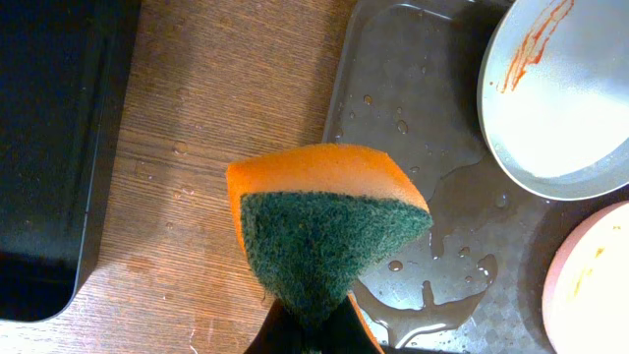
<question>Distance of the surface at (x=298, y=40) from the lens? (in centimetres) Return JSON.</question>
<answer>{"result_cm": 23.5}</answer>
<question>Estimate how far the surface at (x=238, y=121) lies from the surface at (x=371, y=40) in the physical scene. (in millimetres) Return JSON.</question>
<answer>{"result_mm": 119}</answer>
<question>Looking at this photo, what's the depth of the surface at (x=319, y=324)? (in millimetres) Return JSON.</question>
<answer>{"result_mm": 66}</answer>
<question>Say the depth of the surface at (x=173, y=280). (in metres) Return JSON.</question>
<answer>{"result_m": 0.243}</answer>
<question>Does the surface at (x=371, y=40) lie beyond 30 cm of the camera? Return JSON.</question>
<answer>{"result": false}</answer>
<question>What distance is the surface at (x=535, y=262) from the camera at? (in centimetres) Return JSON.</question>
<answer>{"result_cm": 29.0}</answer>
